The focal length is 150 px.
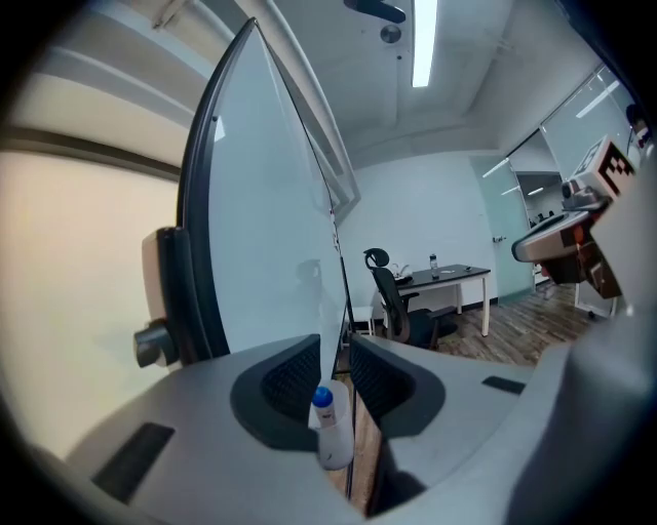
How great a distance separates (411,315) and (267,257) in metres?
1.61

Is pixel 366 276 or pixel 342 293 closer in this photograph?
pixel 342 293

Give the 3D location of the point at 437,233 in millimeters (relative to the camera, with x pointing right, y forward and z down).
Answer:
(1508, 1920, -378)

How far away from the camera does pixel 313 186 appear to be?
0.58 metres

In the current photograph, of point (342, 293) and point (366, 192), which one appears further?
point (366, 192)

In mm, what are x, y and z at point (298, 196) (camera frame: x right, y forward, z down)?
(-76, 344, -150)

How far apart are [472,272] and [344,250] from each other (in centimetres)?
167.2

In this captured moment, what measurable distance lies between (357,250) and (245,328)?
222.1 cm

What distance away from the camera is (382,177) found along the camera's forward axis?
7.008ft

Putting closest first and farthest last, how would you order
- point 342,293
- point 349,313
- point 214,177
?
1. point 214,177
2. point 342,293
3. point 349,313

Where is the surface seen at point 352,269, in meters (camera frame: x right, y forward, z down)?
(0.328, 2.306, 0.138)

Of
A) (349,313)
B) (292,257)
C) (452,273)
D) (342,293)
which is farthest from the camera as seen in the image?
(452,273)

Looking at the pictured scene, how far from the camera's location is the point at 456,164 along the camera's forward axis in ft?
5.79

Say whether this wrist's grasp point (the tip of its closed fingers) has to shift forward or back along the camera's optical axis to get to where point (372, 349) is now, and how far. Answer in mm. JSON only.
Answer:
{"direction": "back", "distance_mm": 31}

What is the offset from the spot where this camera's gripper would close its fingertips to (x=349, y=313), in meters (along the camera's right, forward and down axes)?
(0.147, 1.126, 0.388)

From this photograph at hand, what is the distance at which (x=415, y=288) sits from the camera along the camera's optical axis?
1423 millimetres

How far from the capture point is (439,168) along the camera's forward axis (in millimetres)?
1855

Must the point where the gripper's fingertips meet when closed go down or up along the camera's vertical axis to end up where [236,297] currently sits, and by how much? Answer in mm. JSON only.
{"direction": "up", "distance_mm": 23}

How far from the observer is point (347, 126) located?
83.48 inches

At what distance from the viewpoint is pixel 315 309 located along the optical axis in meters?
0.34

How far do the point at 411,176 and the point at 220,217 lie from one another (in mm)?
2591

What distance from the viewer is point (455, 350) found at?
120.0cm

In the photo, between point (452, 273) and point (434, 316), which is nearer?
point (434, 316)

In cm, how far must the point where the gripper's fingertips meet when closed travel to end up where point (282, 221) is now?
19.1

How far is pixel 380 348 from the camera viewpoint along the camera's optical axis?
7.8cm

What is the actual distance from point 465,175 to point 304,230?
2.78m

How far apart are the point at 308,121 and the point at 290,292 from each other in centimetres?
251.7
